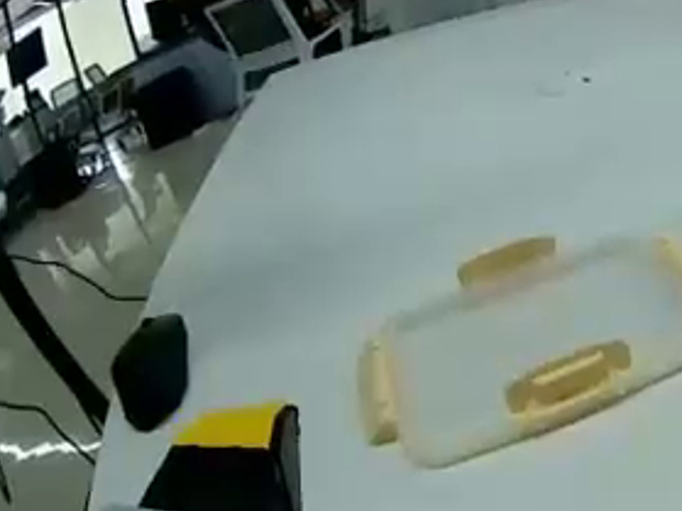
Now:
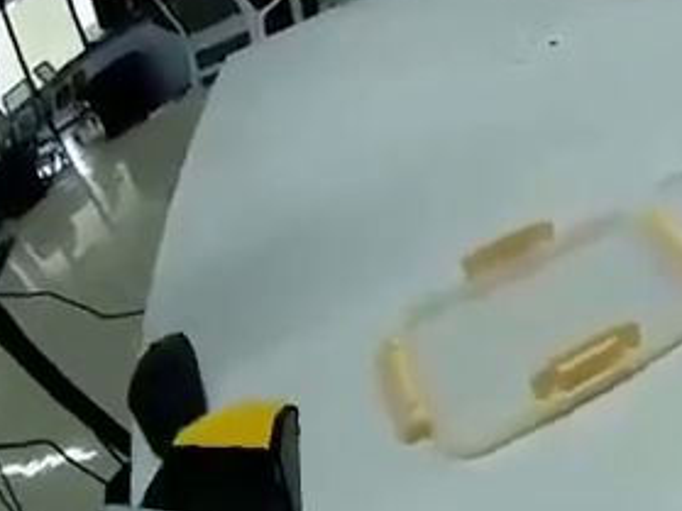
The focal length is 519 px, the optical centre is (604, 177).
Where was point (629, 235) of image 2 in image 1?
[636, 261]
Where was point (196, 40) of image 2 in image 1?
[246, 62]
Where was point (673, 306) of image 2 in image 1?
[677, 333]
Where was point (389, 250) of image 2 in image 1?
[393, 259]
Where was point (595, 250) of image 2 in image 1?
[599, 273]
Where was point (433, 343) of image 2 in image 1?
[420, 350]
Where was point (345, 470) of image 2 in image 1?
[308, 464]
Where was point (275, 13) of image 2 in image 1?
[324, 44]
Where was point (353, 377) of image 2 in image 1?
[334, 375]
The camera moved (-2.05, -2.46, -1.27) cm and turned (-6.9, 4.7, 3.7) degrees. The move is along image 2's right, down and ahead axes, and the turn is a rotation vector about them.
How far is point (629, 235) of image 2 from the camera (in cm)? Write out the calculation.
Same point in image 1: (636, 261)
Lens distortion: small
Corrected for the turn = (636, 261) rotated by (6.9, -4.7, -3.7) degrees = (597, 197)
Parallax in y = 197 − 235 = -38 px
Pixels from centre = 197 − 177 = 20 px
Depth = (focal length × move down − pixels from centre × move ahead) ÷ parallax = (519 × (-2.46) − 20 × (-1.27)) ÷ (-38) = (-1276.74 − (-25.4)) ÷ (-38) = -1251.34 ÷ (-38) = 32.9 cm
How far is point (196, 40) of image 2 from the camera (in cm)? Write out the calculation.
Same point in image 1: (246, 62)
Lens distortion: too large to triangulate
Estimated depth ≈ 177.6 cm
